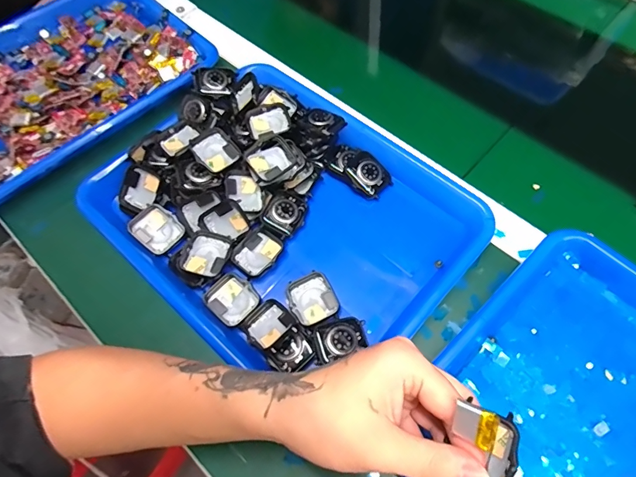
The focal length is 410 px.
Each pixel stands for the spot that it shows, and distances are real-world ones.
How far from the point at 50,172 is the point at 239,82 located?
226 millimetres

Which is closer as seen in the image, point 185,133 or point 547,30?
point 185,133

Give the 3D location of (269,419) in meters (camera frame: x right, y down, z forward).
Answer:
(-0.026, 0.102, 0.234)

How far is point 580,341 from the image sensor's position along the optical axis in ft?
1.038

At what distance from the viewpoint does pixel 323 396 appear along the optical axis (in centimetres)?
22.7

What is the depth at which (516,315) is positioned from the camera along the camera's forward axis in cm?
33.1

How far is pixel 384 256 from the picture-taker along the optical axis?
38.2 centimetres

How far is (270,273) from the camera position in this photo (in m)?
0.380

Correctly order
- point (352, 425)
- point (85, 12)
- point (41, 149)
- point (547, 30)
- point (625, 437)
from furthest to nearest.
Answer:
1. point (547, 30)
2. point (85, 12)
3. point (41, 149)
4. point (625, 437)
5. point (352, 425)

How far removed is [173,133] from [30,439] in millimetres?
278

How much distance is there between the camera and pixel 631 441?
283mm

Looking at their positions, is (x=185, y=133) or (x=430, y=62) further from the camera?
(x=430, y=62)

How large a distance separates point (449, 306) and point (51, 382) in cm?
30.4

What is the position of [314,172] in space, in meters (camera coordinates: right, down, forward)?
(-0.003, -0.065, 0.410)

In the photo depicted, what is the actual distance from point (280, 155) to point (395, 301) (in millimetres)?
180

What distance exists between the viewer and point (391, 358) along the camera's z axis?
224mm

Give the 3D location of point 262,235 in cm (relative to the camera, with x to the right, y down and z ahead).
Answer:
(-5.1, -0.3, 39.0)

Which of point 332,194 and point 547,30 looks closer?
point 332,194

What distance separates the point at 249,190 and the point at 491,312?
0.822 ft

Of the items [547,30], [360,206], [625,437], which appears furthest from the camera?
[547,30]

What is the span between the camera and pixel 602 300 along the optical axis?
13.07 inches

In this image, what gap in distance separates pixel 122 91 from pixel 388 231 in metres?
0.355

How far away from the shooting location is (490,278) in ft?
1.181
